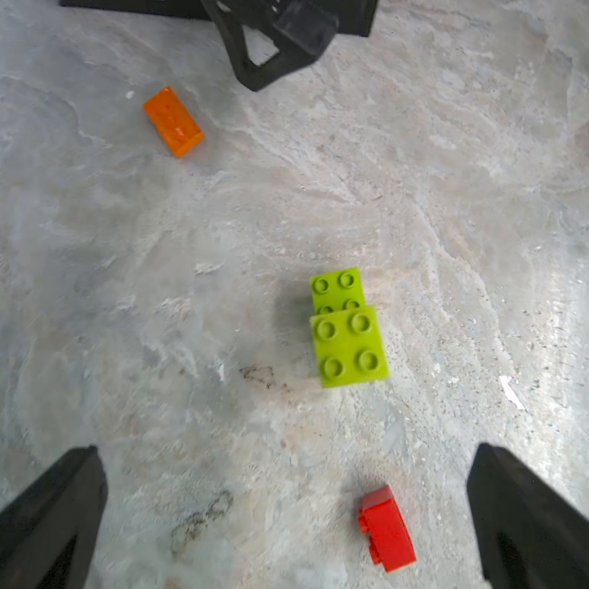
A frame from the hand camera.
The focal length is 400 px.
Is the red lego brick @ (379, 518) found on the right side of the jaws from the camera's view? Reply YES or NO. YES
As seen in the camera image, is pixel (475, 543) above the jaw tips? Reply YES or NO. NO.
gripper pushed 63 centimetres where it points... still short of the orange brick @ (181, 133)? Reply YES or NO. NO
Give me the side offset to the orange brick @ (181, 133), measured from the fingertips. Approximately 9.2 centimetres to the left.
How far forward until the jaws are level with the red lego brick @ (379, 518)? Approximately 8.0 centimetres.
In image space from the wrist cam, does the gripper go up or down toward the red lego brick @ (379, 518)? The gripper should go down.
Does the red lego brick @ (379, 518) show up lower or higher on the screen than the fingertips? In the photo, the red lego brick @ (379, 518) appears lower than the fingertips.
